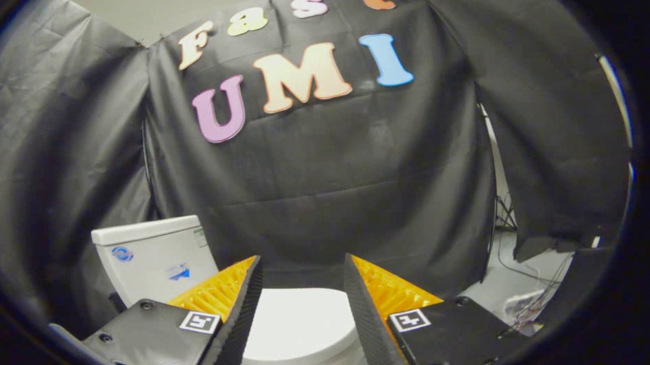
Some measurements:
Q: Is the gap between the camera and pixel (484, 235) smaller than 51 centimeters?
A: No
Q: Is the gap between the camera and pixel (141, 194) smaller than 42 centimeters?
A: No
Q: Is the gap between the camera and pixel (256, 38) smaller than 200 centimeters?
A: Yes
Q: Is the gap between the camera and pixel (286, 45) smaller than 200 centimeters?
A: Yes
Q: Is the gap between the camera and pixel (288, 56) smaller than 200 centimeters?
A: Yes
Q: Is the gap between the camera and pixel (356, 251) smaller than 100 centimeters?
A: Yes
